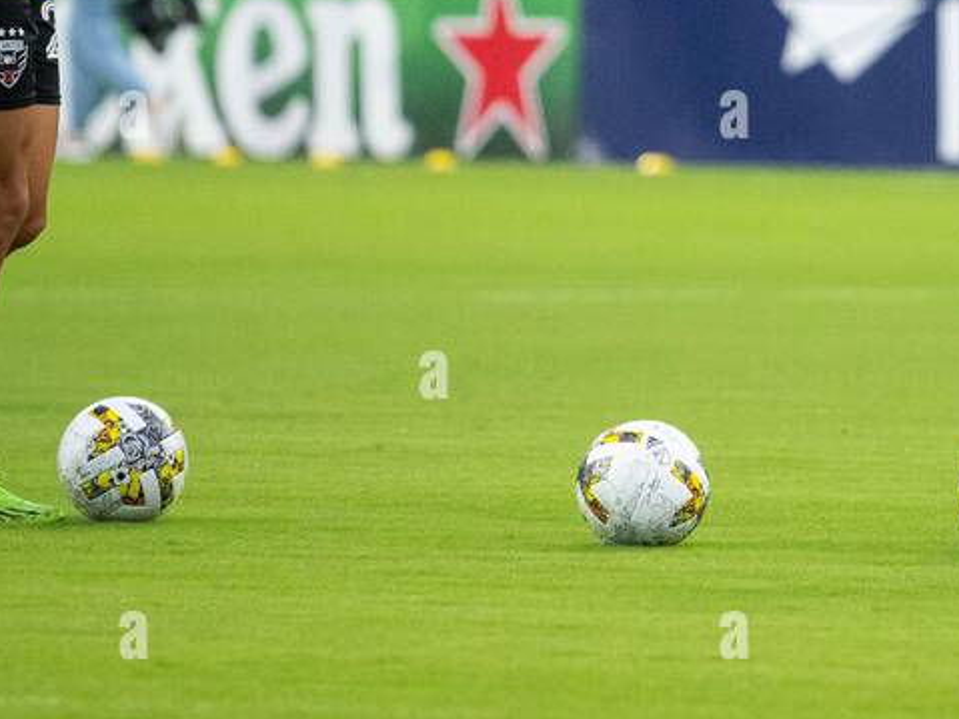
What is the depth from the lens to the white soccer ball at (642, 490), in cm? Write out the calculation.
Opposite edges: (574, 483), (710, 483)
Physical size across the line of sight ≈ 31.3 cm
Size in pixels = 710 − 574 = 136 px
Focal length ≈ 4150 px
Distance = focal length × physical size ÷ size in pixels = 4150 × 31.3 ÷ 136 = 955.1 cm
